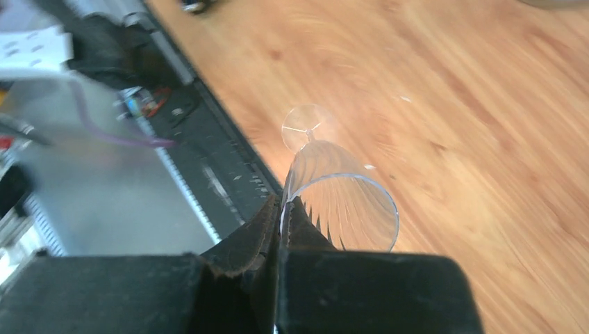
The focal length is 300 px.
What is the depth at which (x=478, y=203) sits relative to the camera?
14.39 inches

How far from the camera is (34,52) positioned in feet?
1.24

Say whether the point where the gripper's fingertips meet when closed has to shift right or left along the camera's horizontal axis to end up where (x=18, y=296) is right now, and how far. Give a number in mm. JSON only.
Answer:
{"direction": "left", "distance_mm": 23}

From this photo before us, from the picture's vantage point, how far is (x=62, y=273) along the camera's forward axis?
33 millimetres

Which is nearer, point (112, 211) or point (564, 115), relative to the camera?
point (564, 115)

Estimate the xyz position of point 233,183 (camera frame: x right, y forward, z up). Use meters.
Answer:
(-0.093, 0.481, -0.029)

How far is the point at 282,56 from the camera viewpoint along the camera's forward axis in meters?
0.44

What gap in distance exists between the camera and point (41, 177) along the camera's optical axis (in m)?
0.65

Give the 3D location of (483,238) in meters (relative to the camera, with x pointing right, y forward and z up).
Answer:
(0.238, 0.365, -0.090)

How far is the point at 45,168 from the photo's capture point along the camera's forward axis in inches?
25.14

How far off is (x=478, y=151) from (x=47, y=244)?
0.84m

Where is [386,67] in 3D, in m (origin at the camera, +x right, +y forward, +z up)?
(0.126, 0.395, 0.130)

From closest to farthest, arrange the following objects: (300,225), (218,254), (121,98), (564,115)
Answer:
(218,254)
(300,225)
(564,115)
(121,98)

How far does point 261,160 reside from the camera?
466 mm

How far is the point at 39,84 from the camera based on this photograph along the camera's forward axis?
632mm

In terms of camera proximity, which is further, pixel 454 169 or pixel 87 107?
pixel 87 107

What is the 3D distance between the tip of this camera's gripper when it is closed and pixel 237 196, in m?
0.34

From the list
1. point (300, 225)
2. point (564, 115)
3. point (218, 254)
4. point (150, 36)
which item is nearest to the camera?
point (218, 254)

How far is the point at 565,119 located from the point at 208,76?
0.48m

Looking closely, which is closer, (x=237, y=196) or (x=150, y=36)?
(x=237, y=196)

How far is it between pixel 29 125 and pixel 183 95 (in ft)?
1.39

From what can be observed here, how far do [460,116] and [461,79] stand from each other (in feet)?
0.15

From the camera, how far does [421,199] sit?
0.39 m

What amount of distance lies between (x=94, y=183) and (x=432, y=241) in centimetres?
61.3

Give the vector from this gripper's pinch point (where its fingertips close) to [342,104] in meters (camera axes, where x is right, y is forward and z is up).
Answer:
(0.078, 0.268, 0.104)

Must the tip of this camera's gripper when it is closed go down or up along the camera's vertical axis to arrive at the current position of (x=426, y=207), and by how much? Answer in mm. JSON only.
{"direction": "down", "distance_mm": 36}

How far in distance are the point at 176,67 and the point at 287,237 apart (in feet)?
1.63
